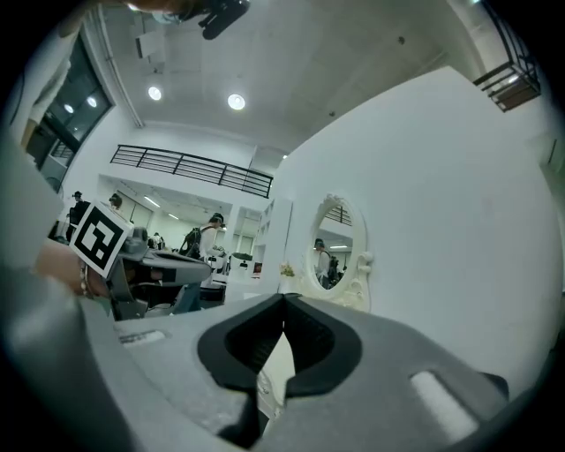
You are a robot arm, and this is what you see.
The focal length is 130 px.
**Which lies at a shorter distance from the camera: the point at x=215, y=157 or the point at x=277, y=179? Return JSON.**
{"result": "point at x=277, y=179"}

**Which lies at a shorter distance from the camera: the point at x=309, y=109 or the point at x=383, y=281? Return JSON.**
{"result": "point at x=383, y=281"}

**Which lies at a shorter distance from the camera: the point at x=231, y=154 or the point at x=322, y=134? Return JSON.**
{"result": "point at x=322, y=134"}

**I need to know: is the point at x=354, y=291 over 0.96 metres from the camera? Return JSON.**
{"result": false}

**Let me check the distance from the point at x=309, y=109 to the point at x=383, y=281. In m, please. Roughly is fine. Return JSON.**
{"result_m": 5.2}

